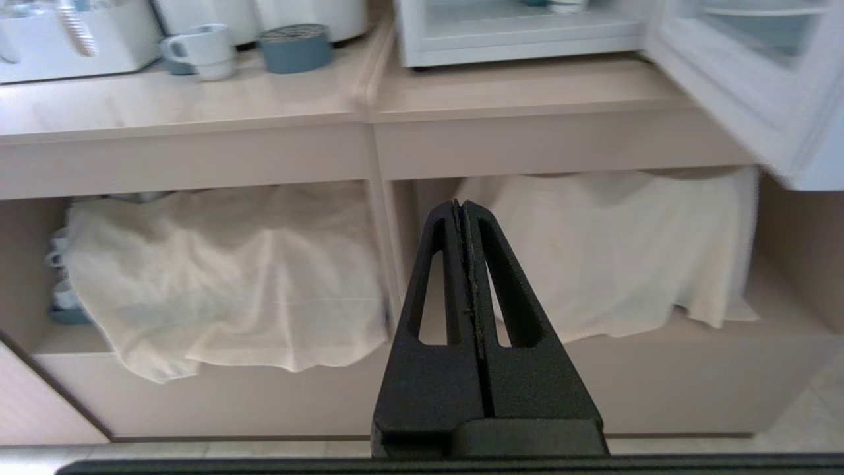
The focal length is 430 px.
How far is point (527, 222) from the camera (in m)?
0.762
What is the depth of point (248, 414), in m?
1.023
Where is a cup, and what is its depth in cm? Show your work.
Position in the image: (209, 51)
Edges: (178, 62), (232, 45)
Span in pixels = √((232 - 178)² + (62 - 45)²) = 57 px
Actual span ≈ 9.0 cm
Depth = focal length × actual span / span in pixels = 430 × 9.0 / 57 = 67.9 cm
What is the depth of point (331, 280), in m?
0.843
